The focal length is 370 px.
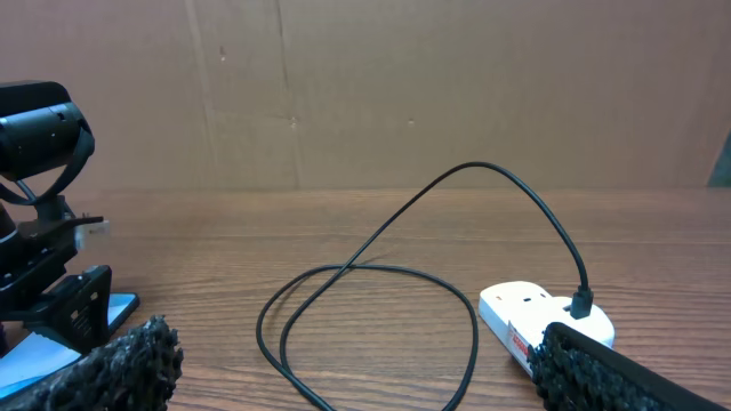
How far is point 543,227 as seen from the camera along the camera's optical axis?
0.495 meters

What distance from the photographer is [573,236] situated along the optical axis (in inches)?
18.54

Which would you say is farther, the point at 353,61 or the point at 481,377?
the point at 353,61

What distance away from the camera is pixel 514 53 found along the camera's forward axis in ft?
1.745

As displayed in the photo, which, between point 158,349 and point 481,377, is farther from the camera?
point 481,377

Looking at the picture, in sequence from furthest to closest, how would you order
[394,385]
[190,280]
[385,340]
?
1. [190,280]
2. [385,340]
3. [394,385]

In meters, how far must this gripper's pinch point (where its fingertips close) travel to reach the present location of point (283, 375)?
0.241

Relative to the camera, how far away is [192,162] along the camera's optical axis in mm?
657

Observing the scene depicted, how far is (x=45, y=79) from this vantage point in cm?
61.7

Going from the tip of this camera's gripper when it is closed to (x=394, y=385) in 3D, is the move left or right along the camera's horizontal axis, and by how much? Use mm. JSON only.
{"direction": "right", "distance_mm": 26}

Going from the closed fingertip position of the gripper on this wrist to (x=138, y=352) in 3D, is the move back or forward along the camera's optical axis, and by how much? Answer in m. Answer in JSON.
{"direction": "back", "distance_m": 0.017}

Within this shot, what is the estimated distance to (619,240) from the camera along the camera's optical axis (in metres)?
0.458

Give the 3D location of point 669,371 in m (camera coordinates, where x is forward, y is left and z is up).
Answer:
(0.288, -0.241, -0.131)

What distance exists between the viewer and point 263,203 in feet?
1.989

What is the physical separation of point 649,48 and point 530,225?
0.301m

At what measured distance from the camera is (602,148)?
0.577m

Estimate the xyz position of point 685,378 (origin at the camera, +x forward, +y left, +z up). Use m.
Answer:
(0.282, -0.248, -0.134)

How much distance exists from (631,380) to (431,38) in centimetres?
54.5

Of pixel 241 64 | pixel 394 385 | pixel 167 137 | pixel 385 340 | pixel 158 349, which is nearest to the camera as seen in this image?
pixel 158 349

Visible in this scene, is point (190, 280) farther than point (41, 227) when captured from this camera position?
Yes

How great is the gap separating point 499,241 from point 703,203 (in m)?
0.332

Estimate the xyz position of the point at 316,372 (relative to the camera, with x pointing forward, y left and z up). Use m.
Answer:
(0.304, 0.037, -0.139)

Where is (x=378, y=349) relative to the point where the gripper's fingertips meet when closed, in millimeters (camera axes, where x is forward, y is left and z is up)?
(227, -15, -92)

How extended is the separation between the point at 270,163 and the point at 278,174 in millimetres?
22

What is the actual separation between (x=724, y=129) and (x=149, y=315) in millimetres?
808

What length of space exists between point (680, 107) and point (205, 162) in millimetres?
758

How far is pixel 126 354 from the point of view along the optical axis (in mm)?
74
